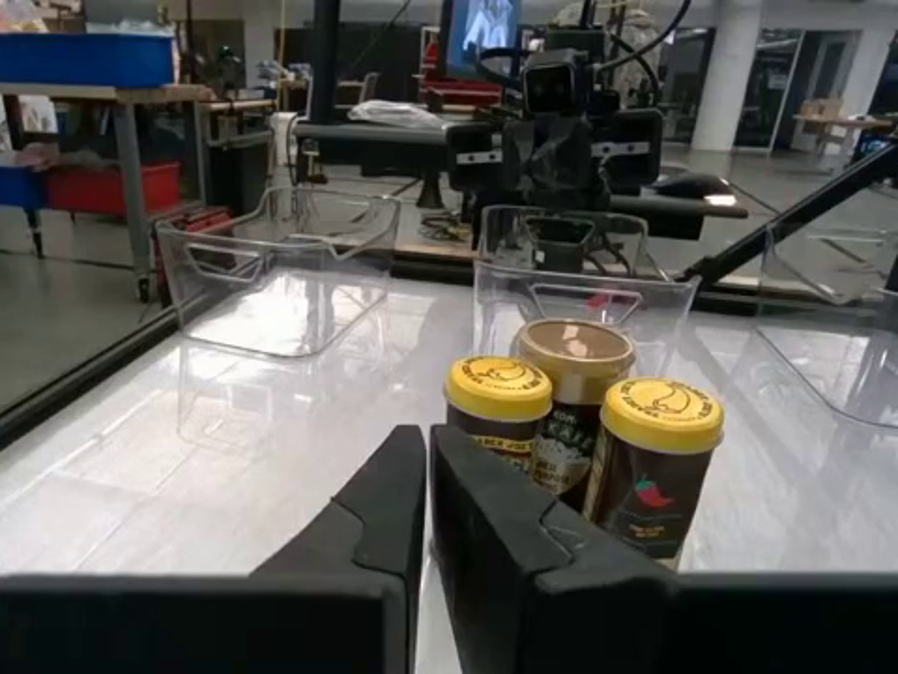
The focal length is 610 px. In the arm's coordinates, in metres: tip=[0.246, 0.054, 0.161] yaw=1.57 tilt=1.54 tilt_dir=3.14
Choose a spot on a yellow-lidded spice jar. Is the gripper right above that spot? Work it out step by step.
Yellow-lidded spice jar: at (498, 390)
Going straight down, the gripper lands: below the picture
Error right in the picture ≈ 0.048 m
Error up in the picture ≈ 0.144 m
Picture right, in the arm's axes = (cos(yaw), sin(yaw)) = (cos(1.57), sin(1.57)) = (0.001, 1.000)
Picture up, in the arm's axes = (-sin(yaw), cos(yaw)) = (-1.000, 0.001)
Move = error right * picture right + error up * picture up = 0.048 * (0.001, 1.000) + 0.144 * (-1.000, 0.001) = (-0.144, 0.048) m
Target = tip + move = (0.246, 0.054) + (-0.144, 0.048) = (0.102, 0.102) m
Distance to move = sqrt((-0.144)^2 + 0.048^2) = 0.152 m
Lined up (within 0.02 m)? 0.152 >= 0.02, so no
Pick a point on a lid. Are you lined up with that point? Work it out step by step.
Lid: at (663, 414)
Going straight down, the gripper lands: below the picture
Error right in the picture ≈ 0.113 m
Error up in the picture ≈ 0.126 m
Picture right, in the arm's axes = (cos(yaw), sin(yaw)) = (cos(1.57), sin(1.57)) = (0.001, 1.000)
Picture up, in the arm's axes = (-sin(yaw), cos(yaw)) = (-1.000, 0.001)
Move = error right * picture right + error up * picture up = 0.113 * (0.001, 1.000) + 0.126 * (-1.000, 0.001) = (-0.126, 0.113) m
Target = tip + move = (0.246, 0.054) + (-0.126, 0.113) = (0.120, 0.167) m
Distance to move = sqrt((-0.126)^2 + 0.113^2) = 0.169 m
Lined up (within 0.02 m)? 0.169 >= 0.02, so no
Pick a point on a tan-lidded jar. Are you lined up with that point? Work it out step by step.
Tan-lidded jar: at (580, 352)
Going straight down, the gripper lands: below the picture
Error right in the picture ≈ 0.097 m
Error up in the picture ≈ 0.186 m
Picture right, in the arm's axes = (cos(yaw), sin(yaw)) = (cos(1.57), sin(1.57)) = (0.001, 1.000)
Picture up, in the arm's axes = (-sin(yaw), cos(yaw)) = (-1.000, 0.001)
Move = error right * picture right + error up * picture up = 0.097 * (0.001, 1.000) + 0.186 * (-1.000, 0.001) = (-0.186, 0.097) m
Target = tip + move = (0.246, 0.054) + (-0.186, 0.097) = (0.060, 0.151) m
Distance to move = sqrt((-0.186)^2 + 0.097^2) = 0.210 m
Lined up (within 0.02 m)? 0.210 >= 0.02, so no
